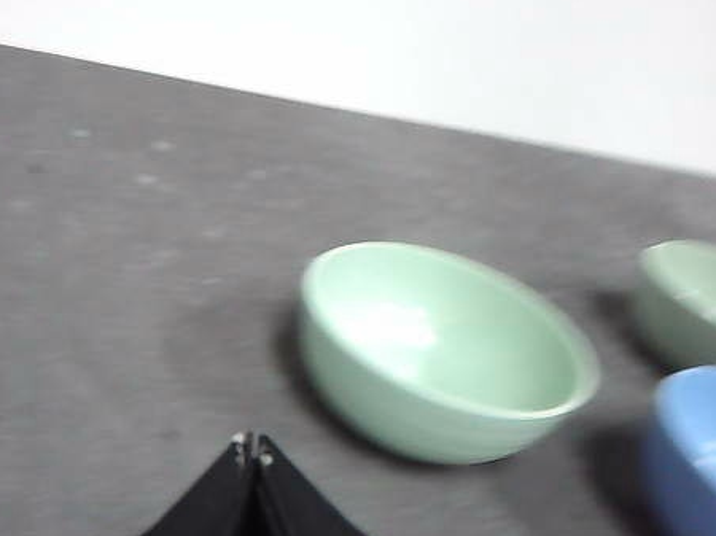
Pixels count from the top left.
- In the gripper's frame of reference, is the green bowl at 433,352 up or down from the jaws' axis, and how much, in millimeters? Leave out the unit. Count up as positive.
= -88
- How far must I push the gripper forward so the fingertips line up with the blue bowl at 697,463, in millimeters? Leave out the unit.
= 152
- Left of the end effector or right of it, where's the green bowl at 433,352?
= right
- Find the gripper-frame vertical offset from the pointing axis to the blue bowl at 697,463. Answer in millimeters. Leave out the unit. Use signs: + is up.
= -90
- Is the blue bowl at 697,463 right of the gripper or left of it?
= right
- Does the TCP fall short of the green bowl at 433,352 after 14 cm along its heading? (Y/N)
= Y
